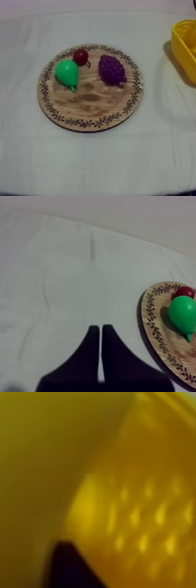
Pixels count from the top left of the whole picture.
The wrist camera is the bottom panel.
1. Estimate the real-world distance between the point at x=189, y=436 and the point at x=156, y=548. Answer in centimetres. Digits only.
5.9
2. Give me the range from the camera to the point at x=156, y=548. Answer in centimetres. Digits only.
24.2
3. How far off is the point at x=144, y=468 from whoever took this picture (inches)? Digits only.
9.9
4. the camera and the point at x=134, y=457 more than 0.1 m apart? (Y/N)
Y
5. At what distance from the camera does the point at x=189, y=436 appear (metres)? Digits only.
0.217
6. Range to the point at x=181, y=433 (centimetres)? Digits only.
21.9
